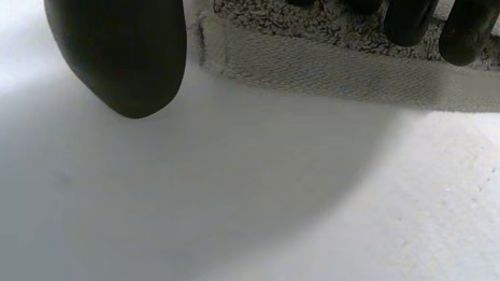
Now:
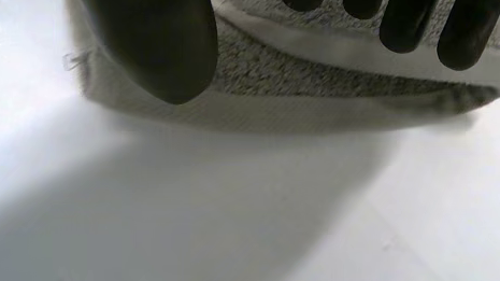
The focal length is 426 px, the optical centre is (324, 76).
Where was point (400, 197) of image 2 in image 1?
out of view
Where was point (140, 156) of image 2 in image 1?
[324, 139]
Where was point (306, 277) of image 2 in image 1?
out of view
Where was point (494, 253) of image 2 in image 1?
out of view
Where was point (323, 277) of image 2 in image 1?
out of view
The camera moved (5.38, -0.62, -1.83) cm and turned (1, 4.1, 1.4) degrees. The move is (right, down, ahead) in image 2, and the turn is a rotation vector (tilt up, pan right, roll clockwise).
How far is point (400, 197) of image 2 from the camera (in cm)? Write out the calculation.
Same point in image 1: out of view, so can't triangulate
Depth ≈ 18.7 cm
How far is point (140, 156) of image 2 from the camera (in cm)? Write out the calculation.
Same point in image 1: (324, 139)
Lens distortion: small
Without the rotation = (324, 139) rotated by (-1, -4.1, -1.4) degrees = (295, 147)
Shift in x = 295 - 140 = 155 px
Pixels from centre = 295 - 324 = -29 px
Depth = (focal length × move right - pixels from centre × move ahead) / shift = (426 × 5.38 - (-29) × (-1.83)) / 155 = (2291.88 - 53.07) / 155 = 2238.81 / 155 = 14.4 cm
